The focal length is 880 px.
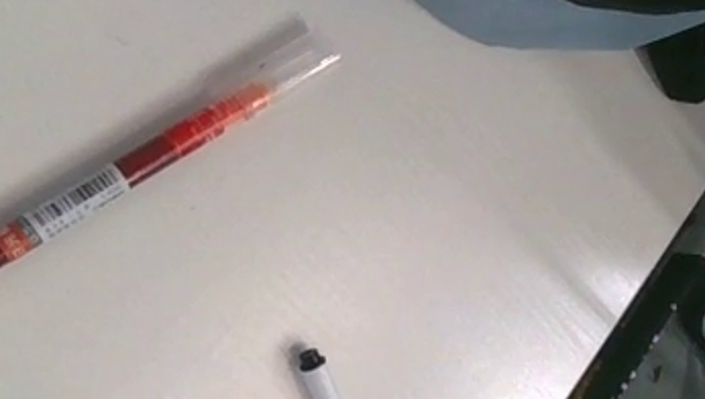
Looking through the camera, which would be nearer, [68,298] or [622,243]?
[68,298]

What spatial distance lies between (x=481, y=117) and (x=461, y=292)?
70 millimetres

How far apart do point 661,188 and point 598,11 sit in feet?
0.414

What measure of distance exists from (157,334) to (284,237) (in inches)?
2.14

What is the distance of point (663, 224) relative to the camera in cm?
40.5

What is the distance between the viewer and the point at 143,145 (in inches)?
11.43

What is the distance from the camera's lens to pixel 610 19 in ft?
1.038

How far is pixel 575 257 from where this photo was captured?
379mm

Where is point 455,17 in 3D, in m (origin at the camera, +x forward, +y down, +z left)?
(0.325, -0.065, -0.038)

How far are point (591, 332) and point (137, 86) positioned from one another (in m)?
0.220

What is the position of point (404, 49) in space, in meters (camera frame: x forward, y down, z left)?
(0.334, -0.054, -0.020)

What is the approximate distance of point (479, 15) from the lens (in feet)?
1.036

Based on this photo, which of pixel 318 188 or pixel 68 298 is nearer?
pixel 68 298

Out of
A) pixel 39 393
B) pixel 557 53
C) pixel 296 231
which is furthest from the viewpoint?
pixel 557 53

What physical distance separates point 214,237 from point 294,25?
77 millimetres

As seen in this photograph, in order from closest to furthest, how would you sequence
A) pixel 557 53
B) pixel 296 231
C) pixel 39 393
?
pixel 39 393 < pixel 296 231 < pixel 557 53

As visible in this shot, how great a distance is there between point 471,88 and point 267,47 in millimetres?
85

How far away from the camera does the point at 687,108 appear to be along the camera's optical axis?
40.9 cm

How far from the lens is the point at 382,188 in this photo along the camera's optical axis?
33.2cm

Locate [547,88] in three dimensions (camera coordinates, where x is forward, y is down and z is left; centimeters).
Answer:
(36.7, -4.6, -8.2)

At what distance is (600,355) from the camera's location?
39.5cm

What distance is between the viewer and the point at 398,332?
33.7 centimetres

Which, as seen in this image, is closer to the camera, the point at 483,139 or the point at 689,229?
the point at 483,139
